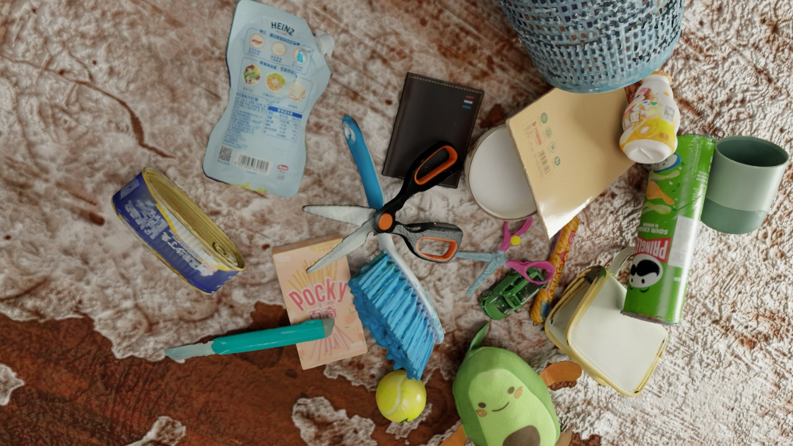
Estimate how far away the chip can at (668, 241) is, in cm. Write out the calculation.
Edges: (687, 134), (649, 321)
Actual size across the line of sight ≈ 24.0 cm
Size in pixels = √((687 - 649)² + (321 - 134)²) = 191 px
Focal length ≈ 570 px
Distance from the camera = focal length · actual size / size in pixels = 570 · 24.0 / 191 = 71.6 cm
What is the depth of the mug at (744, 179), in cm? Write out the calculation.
Edges: (756, 137), (731, 234)
Actual size across the line of sight ≈ 12.9 cm
Size in pixels = √((756 - 731)² + (234 - 137)²) = 100 px
Distance from the camera = focal length · actual size / size in pixels = 570 · 12.9 / 100 = 73.5 cm
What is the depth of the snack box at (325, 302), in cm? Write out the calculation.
Edges: (304, 240), (336, 361)
Actual size across the line of sight ≈ 15.1 cm
Size in pixels = √((336 - 304)² + (361 - 240)²) = 125 px
Distance from the camera = focal length · actual size / size in pixels = 570 · 15.1 / 125 = 68.9 cm
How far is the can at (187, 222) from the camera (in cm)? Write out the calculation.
Edges: (127, 182), (226, 282)
Actual size across the line of sight ≈ 14.9 cm
Size in pixels = √((226 - 127)² + (282 - 182)²) = 141 px
Distance from the camera = focal length · actual size / size in pixels = 570 · 14.9 / 141 = 60.2 cm
